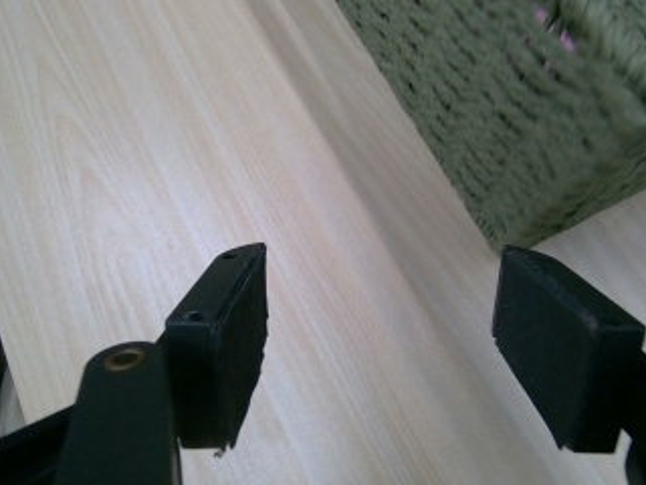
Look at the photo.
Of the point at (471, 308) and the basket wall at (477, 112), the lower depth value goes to the basket wall at (477, 112).
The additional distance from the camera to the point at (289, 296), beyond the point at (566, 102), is 96 millimetres.
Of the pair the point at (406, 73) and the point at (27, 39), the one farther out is the point at (27, 39).
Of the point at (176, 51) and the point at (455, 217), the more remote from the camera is the point at (176, 51).
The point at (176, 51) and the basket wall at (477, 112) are 179 millimetres apart.
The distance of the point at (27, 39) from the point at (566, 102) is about 300 millimetres.
